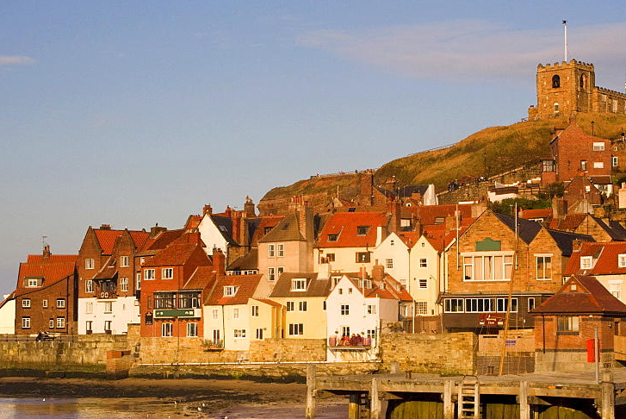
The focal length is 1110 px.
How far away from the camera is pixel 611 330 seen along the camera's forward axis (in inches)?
2417

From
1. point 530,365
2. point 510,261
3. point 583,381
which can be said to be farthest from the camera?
point 510,261

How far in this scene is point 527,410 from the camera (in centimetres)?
3342

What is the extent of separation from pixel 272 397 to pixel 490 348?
45.3 ft

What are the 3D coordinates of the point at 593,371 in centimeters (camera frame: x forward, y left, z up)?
(4626, -1182, -680)

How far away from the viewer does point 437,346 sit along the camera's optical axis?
6932 centimetres

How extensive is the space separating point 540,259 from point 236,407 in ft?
76.6

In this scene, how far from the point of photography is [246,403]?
213 ft

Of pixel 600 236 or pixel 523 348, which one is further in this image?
pixel 600 236

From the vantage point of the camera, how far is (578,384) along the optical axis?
3322cm

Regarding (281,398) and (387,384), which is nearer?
(387,384)

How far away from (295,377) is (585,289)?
22024 mm

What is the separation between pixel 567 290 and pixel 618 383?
29.0 m

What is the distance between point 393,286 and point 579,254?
45.9 feet

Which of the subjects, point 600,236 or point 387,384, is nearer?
point 387,384

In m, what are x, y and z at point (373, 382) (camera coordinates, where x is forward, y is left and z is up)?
(36.29, -1.98, -5.68)

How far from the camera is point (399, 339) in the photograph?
7143 centimetres

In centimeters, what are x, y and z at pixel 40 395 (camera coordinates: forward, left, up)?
(7724, 1904, -1295)

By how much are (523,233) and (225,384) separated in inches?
899

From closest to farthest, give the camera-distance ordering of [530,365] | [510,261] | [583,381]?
[583,381] < [530,365] < [510,261]

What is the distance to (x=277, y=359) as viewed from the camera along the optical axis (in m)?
78.3

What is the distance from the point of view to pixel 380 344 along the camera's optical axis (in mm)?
74617

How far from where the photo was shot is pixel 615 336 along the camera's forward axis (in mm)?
60365
